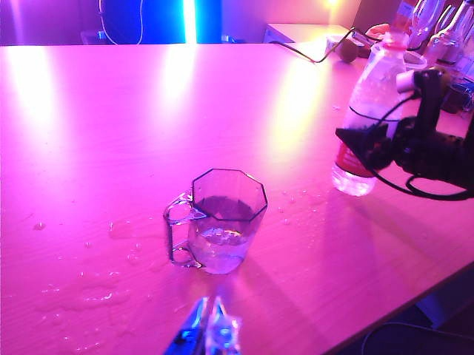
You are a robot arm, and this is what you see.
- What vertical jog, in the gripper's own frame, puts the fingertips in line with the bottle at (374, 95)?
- down 3.8 cm
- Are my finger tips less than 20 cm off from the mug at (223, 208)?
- no
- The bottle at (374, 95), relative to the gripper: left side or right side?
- right
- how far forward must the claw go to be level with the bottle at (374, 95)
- 37.0 cm
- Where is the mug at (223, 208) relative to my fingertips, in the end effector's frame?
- left 1.7 cm, down 14.1 cm, forward 25.9 cm
